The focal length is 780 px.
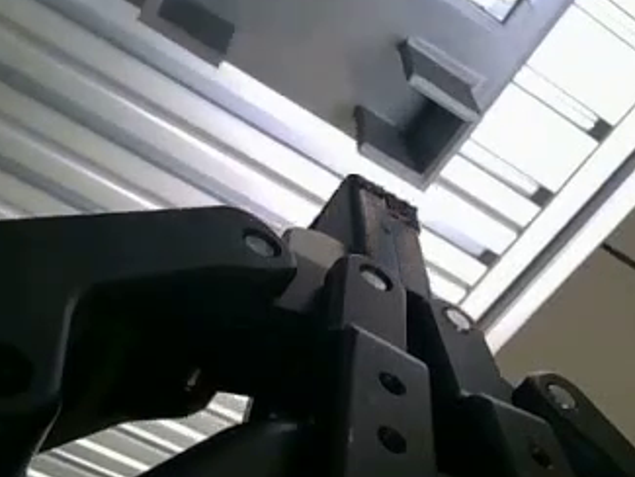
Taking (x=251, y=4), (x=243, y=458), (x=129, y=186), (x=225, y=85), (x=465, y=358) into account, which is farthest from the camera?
(x=129, y=186)

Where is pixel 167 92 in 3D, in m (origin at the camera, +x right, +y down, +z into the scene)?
(-0.064, -0.062, 0.334)

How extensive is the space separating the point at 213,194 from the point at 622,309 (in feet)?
3.995

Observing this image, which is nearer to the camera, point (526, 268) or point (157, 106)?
point (157, 106)

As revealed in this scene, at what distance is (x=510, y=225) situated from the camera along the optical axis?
0.365 m

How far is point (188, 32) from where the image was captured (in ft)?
0.914

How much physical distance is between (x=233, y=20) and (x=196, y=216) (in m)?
0.221

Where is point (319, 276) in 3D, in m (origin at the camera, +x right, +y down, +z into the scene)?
(0.000, 0.006, 0.120)

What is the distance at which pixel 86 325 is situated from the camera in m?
0.089

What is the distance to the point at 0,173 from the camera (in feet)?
1.161

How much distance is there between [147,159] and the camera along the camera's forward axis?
35.0 centimetres

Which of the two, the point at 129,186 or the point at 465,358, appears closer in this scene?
the point at 465,358

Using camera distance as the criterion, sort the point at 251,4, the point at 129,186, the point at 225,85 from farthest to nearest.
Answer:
the point at 129,186 > the point at 225,85 > the point at 251,4

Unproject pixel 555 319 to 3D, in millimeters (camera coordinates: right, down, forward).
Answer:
(442, 150, 1415)

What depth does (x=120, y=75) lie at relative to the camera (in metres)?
0.330

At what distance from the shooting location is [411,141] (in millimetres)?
327

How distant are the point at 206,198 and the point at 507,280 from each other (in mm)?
152

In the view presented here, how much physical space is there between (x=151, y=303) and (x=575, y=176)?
29.4cm

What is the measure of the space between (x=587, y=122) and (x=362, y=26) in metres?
0.111

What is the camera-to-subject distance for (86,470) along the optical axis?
1.482ft

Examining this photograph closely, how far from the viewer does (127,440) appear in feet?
1.445

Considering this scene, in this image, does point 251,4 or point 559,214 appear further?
point 559,214

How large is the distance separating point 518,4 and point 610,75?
60 millimetres
